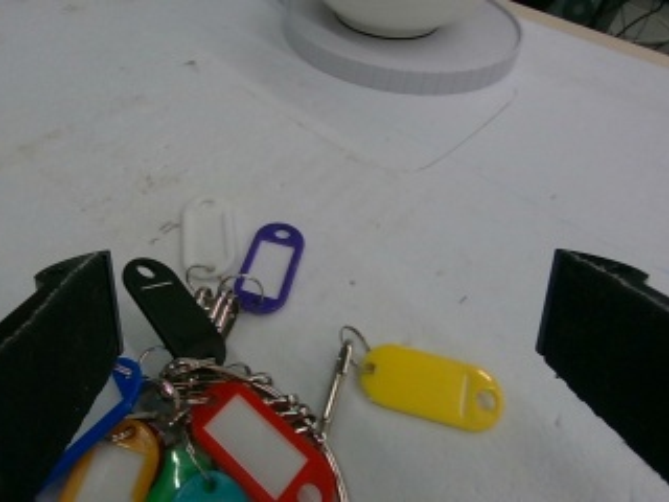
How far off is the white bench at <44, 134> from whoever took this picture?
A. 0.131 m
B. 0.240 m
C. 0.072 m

B

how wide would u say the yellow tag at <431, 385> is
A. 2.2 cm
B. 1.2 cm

A

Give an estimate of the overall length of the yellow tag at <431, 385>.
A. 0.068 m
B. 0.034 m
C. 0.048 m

C

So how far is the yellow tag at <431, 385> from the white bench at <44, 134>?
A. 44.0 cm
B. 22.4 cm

B

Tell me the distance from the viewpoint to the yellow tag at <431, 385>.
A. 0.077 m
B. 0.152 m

B

